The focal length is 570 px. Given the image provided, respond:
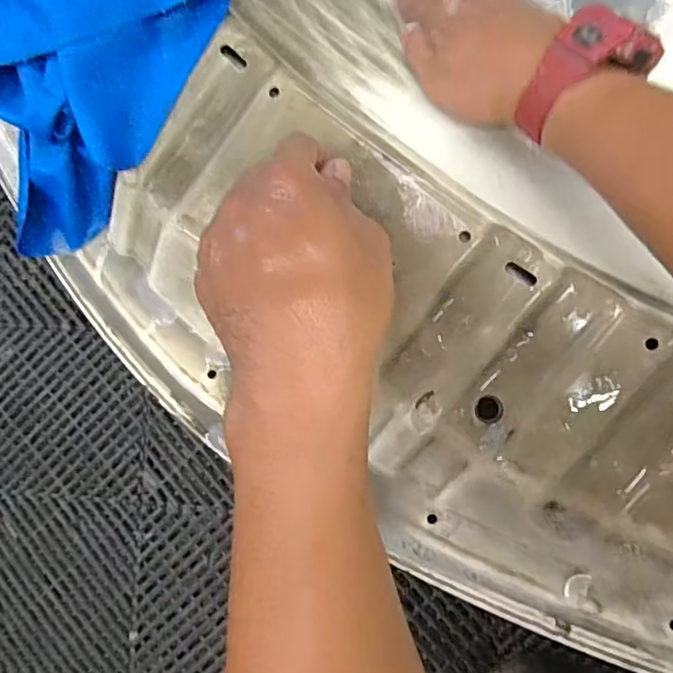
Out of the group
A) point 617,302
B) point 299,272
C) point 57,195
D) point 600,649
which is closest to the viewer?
point 299,272

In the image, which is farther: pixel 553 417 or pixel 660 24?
pixel 660 24

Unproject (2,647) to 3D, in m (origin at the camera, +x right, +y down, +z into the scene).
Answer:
(-0.390, 0.361, 0.678)

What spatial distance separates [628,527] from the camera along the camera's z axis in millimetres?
334

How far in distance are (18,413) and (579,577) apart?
0.623 metres

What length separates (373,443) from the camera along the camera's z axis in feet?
1.244

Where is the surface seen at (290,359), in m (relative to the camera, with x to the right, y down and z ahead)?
(-0.018, 0.008, 0.217)

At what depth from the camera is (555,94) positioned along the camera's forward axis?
31.1cm

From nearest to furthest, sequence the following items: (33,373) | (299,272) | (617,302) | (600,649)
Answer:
1. (299,272)
2. (617,302)
3. (600,649)
4. (33,373)

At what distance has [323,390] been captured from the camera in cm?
21.1

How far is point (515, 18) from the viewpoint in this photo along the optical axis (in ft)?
1.051

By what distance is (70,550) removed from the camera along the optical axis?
676 mm

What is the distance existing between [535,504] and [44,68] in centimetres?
39.9

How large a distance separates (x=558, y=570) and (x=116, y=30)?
17.14 inches

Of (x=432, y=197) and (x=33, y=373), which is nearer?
(x=432, y=197)

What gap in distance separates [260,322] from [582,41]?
0.761ft

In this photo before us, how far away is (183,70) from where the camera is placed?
0.368 meters

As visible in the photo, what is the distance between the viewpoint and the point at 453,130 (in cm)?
37.1

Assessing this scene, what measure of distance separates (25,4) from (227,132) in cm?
14.5

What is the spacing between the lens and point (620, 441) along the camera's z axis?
1.082 ft

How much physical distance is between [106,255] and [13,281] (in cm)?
36.3

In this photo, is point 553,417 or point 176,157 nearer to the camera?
point 553,417

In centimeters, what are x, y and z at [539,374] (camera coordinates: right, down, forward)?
(11.8, 2.2, 33.6)
